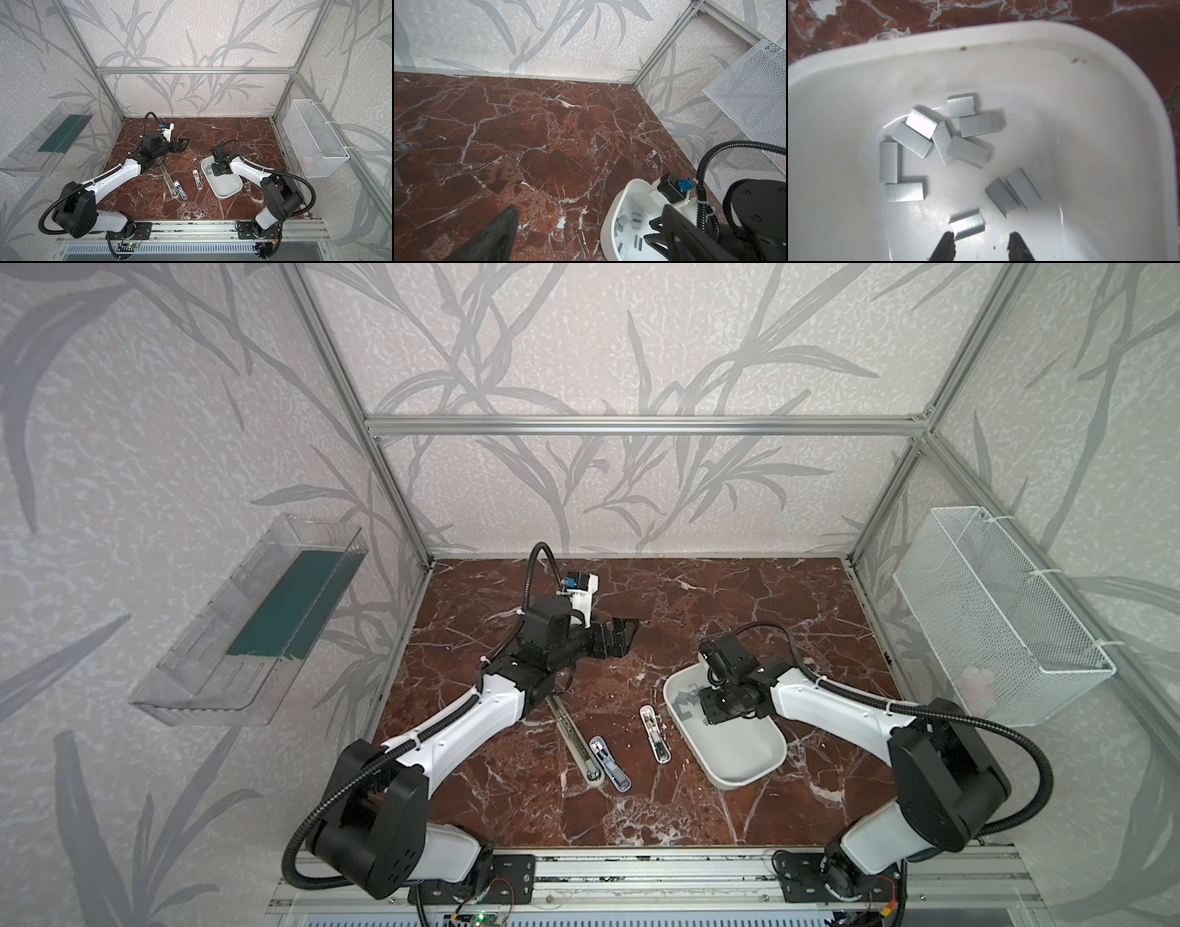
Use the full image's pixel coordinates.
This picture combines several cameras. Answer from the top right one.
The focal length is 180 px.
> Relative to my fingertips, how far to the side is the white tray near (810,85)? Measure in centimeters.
left 6.3cm
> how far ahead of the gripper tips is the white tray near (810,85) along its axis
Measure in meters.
0.009m
